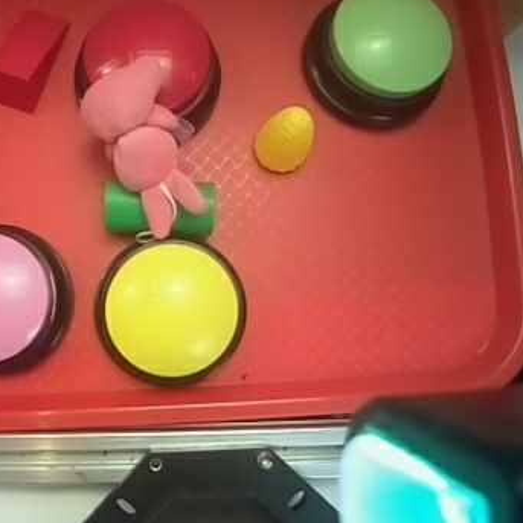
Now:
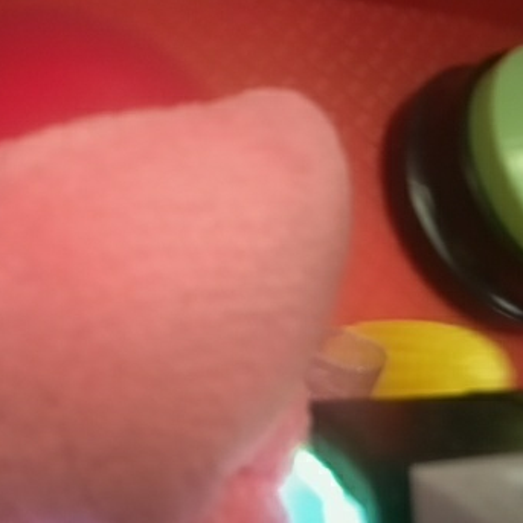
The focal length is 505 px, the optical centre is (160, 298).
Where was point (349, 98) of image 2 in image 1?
[294, 21]
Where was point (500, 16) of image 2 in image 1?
out of view
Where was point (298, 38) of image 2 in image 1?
out of view
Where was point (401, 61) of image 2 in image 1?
out of view
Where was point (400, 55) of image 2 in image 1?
out of view
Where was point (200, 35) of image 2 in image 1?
out of view
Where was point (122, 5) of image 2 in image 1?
out of view
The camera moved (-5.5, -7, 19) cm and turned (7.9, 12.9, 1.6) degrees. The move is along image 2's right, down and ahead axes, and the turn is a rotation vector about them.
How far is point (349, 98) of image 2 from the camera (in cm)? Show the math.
Same point in image 1: (294, 21)
Lens distortion: too large to triangulate
Depth by eye ≈ 16.1 cm
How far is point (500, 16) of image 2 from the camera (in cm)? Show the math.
Same point in image 1: out of view, so can't triangulate
Depth by eye ≈ 18.0 cm
